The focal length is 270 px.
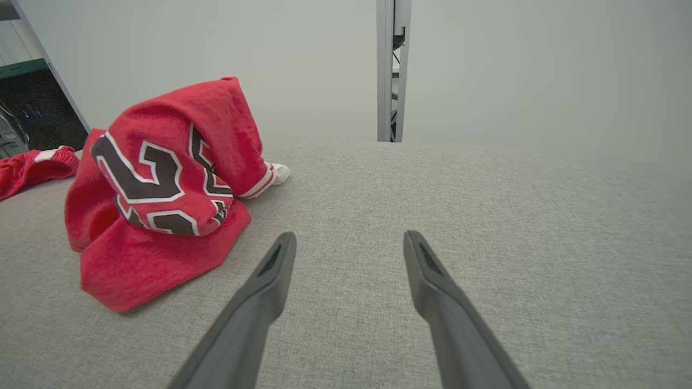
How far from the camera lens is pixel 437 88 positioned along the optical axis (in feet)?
2.020

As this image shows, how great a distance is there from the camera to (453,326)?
0.068 m

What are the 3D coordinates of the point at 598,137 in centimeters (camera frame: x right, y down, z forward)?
(57.8, -17.8, 58.9)

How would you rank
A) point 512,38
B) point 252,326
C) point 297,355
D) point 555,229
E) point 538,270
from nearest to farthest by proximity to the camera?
point 252,326
point 297,355
point 538,270
point 555,229
point 512,38

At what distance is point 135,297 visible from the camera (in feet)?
0.582

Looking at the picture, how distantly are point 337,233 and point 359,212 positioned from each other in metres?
0.035

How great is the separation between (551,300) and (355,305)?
0.130 metres

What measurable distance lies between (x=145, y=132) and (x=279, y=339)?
149 mm

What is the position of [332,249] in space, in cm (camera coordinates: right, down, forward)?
(-1.0, 2.8, 21.6)

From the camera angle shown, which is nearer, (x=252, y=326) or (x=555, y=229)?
(x=252, y=326)

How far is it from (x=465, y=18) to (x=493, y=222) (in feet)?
1.680

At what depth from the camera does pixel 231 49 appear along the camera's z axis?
64.7cm

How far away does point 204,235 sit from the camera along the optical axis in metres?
0.184

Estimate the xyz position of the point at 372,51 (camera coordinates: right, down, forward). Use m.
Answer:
(0.061, -0.369, 0.595)

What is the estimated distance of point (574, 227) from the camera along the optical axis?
22.7cm

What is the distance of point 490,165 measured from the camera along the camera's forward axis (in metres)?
0.328

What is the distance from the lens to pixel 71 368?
158 millimetres

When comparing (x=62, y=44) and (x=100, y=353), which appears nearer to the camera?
(x=100, y=353)

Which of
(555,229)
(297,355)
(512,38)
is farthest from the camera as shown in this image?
(512,38)

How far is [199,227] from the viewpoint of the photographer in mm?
175

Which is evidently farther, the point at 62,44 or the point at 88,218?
the point at 62,44

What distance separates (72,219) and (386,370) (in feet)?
0.841

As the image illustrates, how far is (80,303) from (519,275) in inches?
12.74
